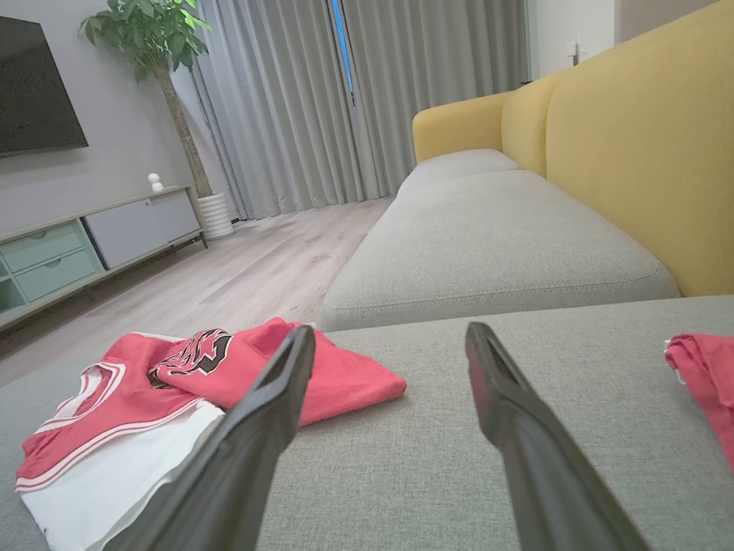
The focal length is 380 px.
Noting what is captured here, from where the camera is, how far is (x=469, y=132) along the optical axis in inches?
100.06

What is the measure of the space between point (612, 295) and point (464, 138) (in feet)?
7.473

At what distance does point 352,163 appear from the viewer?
143.23 inches

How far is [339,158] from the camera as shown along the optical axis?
3646 millimetres

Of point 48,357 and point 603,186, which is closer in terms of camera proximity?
point 603,186

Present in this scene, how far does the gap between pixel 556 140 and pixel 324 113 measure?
2.706 m

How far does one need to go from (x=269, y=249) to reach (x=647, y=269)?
2.319 meters

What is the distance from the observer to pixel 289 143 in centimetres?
368.9

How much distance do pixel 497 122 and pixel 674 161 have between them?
6.937 feet

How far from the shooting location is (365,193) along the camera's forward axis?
371.0 centimetres

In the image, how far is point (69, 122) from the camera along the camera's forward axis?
94.18 inches

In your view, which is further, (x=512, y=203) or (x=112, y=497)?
(x=512, y=203)

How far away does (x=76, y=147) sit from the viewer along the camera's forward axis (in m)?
2.410

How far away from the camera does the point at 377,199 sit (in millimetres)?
3576

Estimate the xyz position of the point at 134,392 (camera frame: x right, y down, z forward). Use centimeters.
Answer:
(-22.1, 11.2, 35.7)

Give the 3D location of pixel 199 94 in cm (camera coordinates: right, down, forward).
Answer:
(-155.0, -167.6, 369.1)

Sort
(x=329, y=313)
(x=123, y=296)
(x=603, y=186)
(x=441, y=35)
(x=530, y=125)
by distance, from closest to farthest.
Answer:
1. (x=329, y=313)
2. (x=603, y=186)
3. (x=530, y=125)
4. (x=123, y=296)
5. (x=441, y=35)
